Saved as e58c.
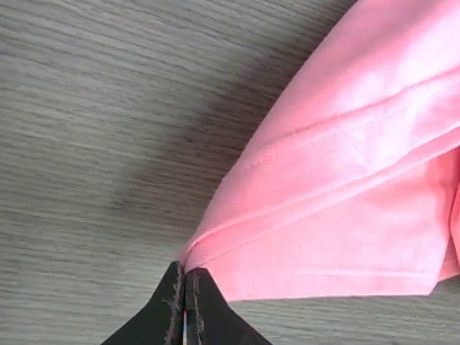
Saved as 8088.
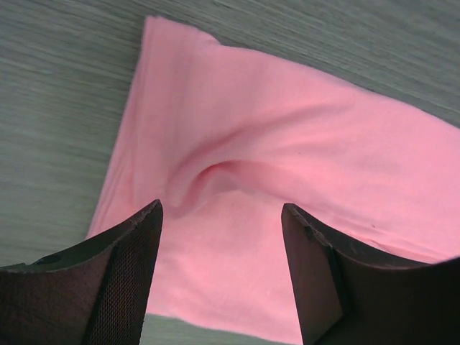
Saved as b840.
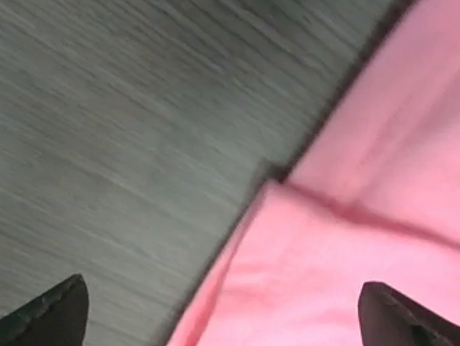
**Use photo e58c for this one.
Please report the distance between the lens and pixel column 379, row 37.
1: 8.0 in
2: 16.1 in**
1: 8.0 in

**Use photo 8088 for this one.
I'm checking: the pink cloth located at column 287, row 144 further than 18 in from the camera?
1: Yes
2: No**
2: No

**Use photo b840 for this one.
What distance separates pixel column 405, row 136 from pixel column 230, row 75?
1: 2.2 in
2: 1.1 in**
1: 2.2 in

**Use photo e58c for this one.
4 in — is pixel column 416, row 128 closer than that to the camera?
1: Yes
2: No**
2: No

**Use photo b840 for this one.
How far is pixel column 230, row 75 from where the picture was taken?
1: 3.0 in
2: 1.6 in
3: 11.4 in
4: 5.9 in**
4: 5.9 in

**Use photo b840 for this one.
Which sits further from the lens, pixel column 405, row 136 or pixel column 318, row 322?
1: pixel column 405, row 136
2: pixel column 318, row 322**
2: pixel column 318, row 322

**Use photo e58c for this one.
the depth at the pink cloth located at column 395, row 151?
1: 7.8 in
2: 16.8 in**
1: 7.8 in

